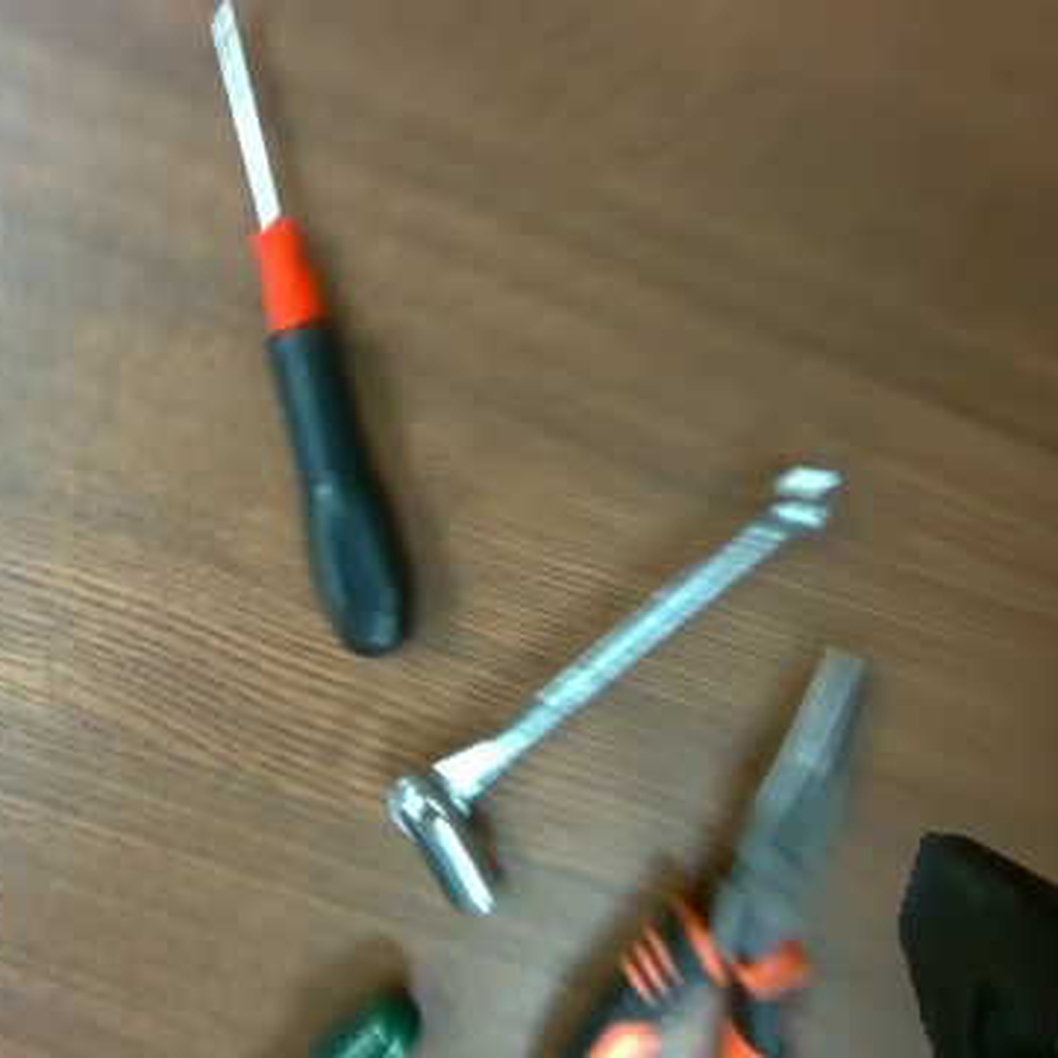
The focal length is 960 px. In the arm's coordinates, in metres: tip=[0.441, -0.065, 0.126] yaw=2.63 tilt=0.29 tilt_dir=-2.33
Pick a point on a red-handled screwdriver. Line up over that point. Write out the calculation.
Red-handled screwdriver: at (362, 577)
Where the gripper would land: (404, 595)
Gap right in the image ~ -0.010 m
Gap up in the image ~ 0.005 m
Image right, in the arm's axes = (cos(yaw), sin(yaw)) = (cos(2.63), sin(2.63)) = (-0.872, 0.490)
Image up, in the arm's axes = (-sin(yaw), cos(yaw)) = (-0.490, -0.872)
Move = gap right * image right + gap up * image up = -0.010 * (-0.872, 0.490) + 0.005 * (-0.490, -0.872) = (0.006, -0.009) m
Goal = tip + move = (0.441, -0.065) + (0.006, -0.009) = (0.447, -0.074) m
Length of the move = sqrt(0.006**2 + (-0.009)**2) = 0.011 m
Already lined up (within 0.02 m)? 0.011 < 0.02, so yes
